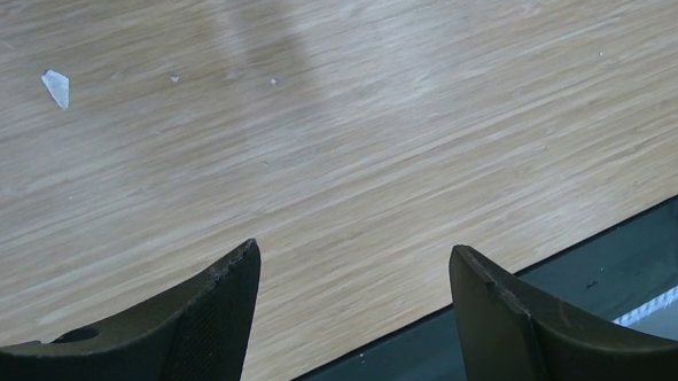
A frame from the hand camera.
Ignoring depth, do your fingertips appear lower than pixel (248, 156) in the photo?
yes
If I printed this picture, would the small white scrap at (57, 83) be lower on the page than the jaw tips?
no
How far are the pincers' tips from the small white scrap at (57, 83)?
about 0.148 meters
